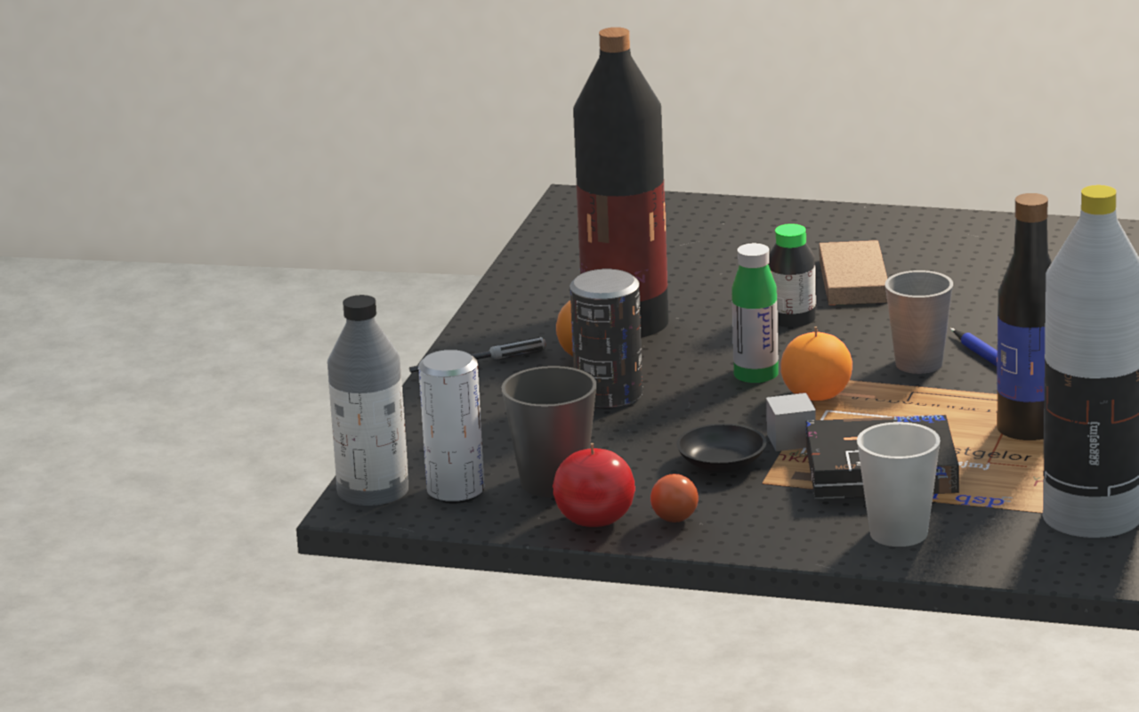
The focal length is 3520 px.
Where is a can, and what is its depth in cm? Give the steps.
Location: (608, 335)
Edges: (603, 269), (609, 409)
Span in pixels = sqrt((609 - 603)**2 + (409 - 269)**2) = 140 px
Physical span ~ 13.4 cm
Depth = focal length * physical span / span in pixels = 3520 * 13.4 / 140 = 336.9 cm
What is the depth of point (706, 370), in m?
3.467
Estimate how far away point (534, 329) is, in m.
3.575
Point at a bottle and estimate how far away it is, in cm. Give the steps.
Location: (1023, 324)
Edges: (1017, 439), (1028, 193)
Span in pixels = sqrt((1028 - 1017)**2 + (439 - 193)**2) = 246 px
Physical span ~ 23.7 cm
Depth = focal length * physical span / span in pixels = 3520 * 23.7 / 246 = 339.1 cm
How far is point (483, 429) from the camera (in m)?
3.365
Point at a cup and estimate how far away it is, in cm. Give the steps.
Location: (548, 421)
Edges: (549, 367), (549, 496)
Span in pixels = 496 - 367 = 129 px
Physical span ~ 12.2 cm
Depth = focal length * physical span / span in pixels = 3520 * 12.2 / 129 = 332.9 cm
